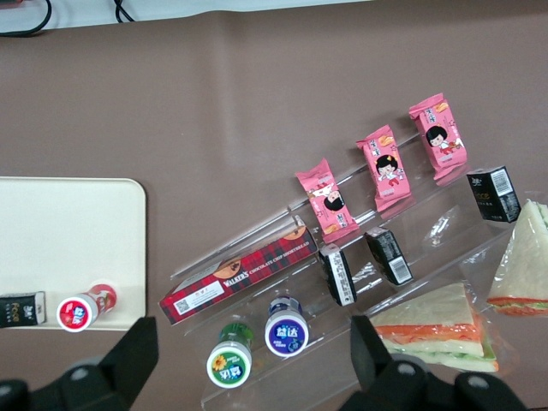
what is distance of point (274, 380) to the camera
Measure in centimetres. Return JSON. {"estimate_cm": 57.5}
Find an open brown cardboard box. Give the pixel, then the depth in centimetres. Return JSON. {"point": null, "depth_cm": null}
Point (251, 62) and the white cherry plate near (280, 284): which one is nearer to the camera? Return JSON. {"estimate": null}
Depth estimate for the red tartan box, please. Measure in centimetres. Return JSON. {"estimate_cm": 46.3}
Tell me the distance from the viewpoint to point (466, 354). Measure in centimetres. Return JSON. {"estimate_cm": 33.6}
